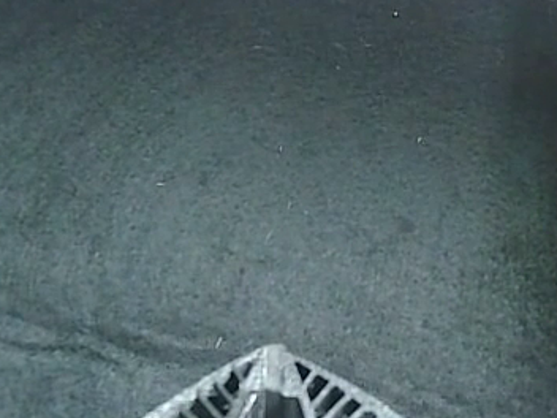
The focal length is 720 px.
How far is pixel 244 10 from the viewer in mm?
247

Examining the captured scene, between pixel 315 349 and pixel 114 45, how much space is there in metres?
0.118

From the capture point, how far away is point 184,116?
213 millimetres

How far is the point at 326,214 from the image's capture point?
195 millimetres

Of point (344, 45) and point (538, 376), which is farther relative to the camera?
point (344, 45)

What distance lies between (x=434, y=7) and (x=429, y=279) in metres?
0.119

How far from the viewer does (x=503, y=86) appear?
23.6 centimetres

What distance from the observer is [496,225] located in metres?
0.199

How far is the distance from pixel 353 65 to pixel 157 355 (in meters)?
0.118

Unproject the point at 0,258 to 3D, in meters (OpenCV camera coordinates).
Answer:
(-0.066, 0.012, 0.177)

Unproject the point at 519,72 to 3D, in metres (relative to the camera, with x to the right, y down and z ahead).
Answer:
(0.082, -0.047, 0.242)

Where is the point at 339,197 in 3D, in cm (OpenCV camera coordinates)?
(1.7, -0.3, 19.9)

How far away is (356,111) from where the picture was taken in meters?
0.222

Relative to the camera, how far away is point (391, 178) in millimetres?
206

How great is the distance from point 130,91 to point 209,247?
61 mm

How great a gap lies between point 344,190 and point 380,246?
21 mm

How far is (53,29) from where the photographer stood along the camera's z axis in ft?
0.757

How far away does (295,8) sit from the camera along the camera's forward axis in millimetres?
250

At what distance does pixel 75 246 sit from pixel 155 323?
0.098 ft
